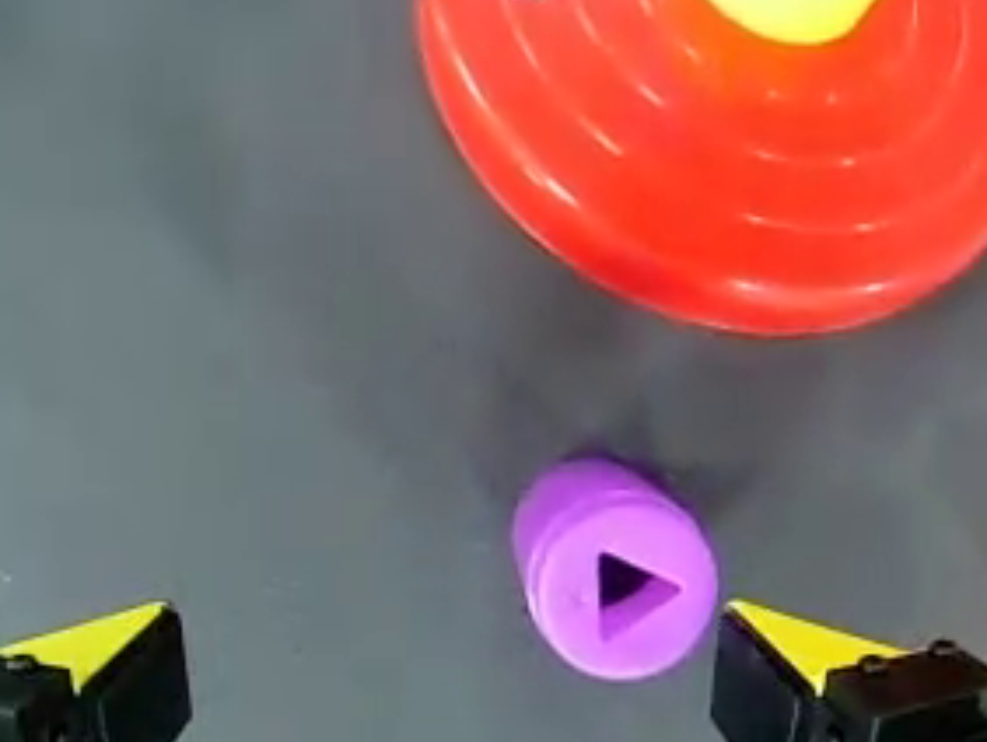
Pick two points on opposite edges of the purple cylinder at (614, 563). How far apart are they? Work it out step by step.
Real size ≈ 2.9 cm
Edge pixels: (542, 636), (673, 505)
Size in pixels = √((673 - 542)² + (636 - 505)²) = 185 px
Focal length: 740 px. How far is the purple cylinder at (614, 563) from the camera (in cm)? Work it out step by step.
Distance = focal length × real size / size in pixels = 740 × 2.9 / 185 = 11.6 cm
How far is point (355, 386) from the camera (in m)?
0.168
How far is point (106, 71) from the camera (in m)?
0.178
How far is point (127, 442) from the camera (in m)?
0.171
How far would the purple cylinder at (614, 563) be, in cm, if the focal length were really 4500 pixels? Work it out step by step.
Distance = focal length × real size / size in pixels = 4500 × 2.9 / 185 = 70.5 cm
